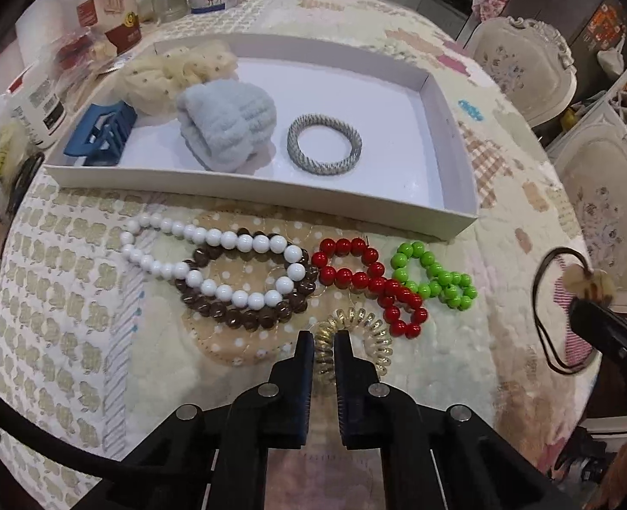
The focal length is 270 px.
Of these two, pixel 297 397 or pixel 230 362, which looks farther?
pixel 230 362

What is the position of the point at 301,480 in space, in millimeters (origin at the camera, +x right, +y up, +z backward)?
(-8, -121, -105)

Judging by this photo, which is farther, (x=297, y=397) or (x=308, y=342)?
(x=308, y=342)

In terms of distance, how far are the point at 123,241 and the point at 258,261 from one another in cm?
9.2

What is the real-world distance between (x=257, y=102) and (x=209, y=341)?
14.2cm

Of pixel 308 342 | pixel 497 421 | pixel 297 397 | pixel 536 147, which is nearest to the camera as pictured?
pixel 297 397

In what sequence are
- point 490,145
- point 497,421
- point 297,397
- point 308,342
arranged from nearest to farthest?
point 297,397 → point 308,342 → point 497,421 → point 490,145

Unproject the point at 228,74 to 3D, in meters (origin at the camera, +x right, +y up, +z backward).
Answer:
(-0.081, 0.171, -0.199)

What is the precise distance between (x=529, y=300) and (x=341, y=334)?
18.0 centimetres

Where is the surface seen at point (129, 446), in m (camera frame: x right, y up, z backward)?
(-0.110, -0.108, -0.094)

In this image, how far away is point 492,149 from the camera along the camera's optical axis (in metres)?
0.241

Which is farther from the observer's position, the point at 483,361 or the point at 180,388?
the point at 483,361

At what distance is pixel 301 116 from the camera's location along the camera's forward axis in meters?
0.187

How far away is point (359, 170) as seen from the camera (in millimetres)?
184

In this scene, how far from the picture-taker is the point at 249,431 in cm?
5.9

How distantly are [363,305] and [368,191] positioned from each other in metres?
0.079

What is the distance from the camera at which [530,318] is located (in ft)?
0.535

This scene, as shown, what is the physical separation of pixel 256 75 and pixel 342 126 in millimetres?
118

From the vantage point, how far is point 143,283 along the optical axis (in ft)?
0.442

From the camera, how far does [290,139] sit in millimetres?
178

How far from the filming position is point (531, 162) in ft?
0.844

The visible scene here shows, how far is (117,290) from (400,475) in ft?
0.553

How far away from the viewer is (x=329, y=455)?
0.371 ft
